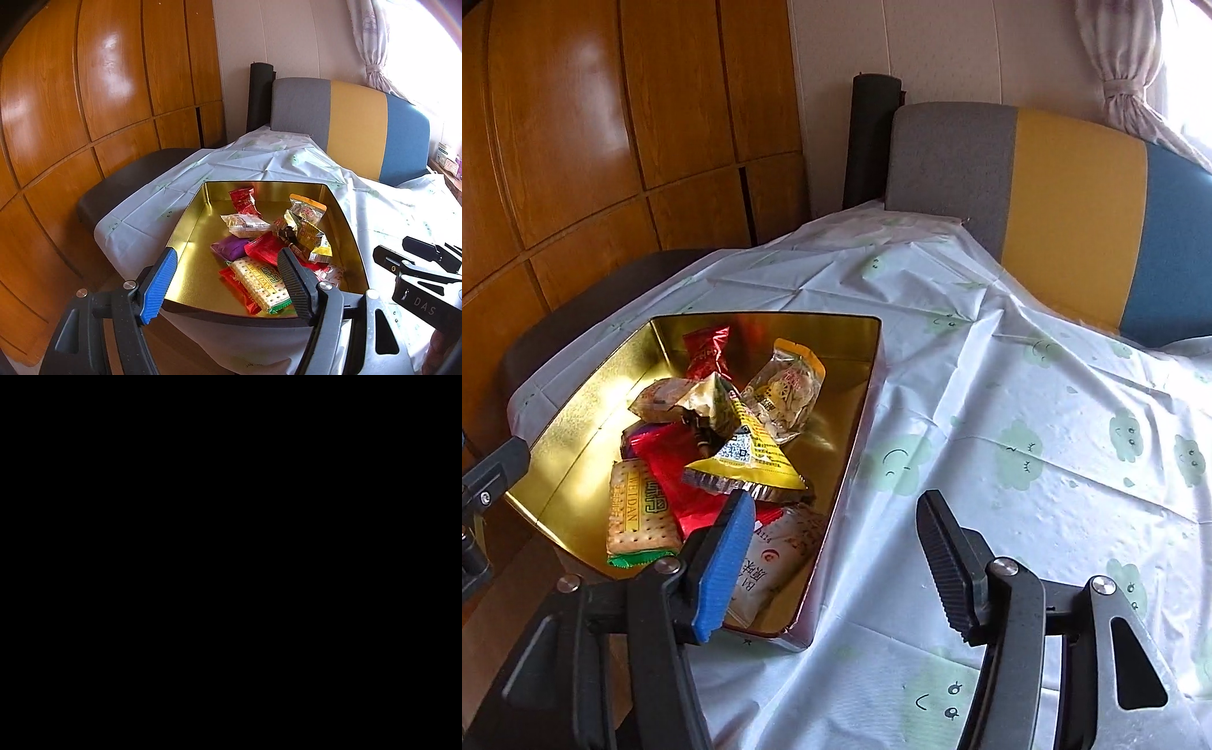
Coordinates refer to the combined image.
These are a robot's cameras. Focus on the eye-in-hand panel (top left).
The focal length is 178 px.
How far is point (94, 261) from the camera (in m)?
0.677
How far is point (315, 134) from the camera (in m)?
0.909
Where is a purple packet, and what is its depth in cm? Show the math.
Pixel: (231, 245)
Opposite edges: (217, 255), (249, 239)
Size in pixels = √((249 − 217)² + (255 − 239)²) = 36 px
Actual size ≈ 5.6 cm
Distance = focal length × actual size / size in pixels = 178 × 5.6 / 36 = 27.7 cm
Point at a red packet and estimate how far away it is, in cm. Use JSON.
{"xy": [265, 251], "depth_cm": 23.4}
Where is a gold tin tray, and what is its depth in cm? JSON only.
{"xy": [190, 251], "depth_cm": 29.7}
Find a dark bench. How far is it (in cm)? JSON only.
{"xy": [130, 185], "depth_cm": 55.0}
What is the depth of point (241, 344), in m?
0.165
